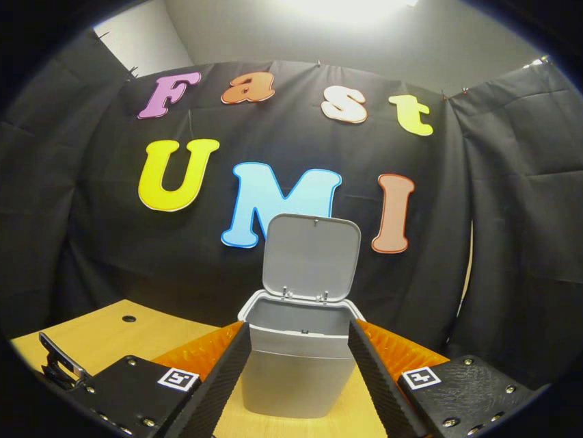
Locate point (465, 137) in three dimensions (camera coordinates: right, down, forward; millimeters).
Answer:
(784, -440, 677)

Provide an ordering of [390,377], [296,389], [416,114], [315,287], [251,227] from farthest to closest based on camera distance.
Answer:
[416,114]
[251,227]
[315,287]
[296,389]
[390,377]

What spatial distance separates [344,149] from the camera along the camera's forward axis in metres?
0.705

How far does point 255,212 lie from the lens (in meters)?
0.657

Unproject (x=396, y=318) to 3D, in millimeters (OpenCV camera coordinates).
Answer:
(411, 437, 686)

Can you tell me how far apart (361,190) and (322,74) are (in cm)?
65.9

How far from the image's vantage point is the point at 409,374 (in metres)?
0.057

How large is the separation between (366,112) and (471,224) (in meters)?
0.663

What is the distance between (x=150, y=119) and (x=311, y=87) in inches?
28.03

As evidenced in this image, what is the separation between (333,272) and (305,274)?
5.7cm

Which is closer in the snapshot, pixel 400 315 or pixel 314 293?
pixel 314 293

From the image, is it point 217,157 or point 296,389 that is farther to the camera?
point 217,157

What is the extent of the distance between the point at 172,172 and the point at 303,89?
0.636 meters

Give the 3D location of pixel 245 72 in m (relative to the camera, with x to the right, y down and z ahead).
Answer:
(-0.217, -0.765, 0.760)

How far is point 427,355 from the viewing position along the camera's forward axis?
7.4 centimetres

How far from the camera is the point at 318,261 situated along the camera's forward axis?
1.412 feet

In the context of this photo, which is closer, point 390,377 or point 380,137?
point 390,377

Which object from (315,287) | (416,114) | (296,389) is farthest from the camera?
(416,114)

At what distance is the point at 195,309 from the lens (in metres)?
0.656

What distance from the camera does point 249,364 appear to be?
0.824 ft

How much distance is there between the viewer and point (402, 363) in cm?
7.3

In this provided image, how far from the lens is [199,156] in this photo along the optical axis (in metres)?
0.680

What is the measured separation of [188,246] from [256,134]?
1.625 feet
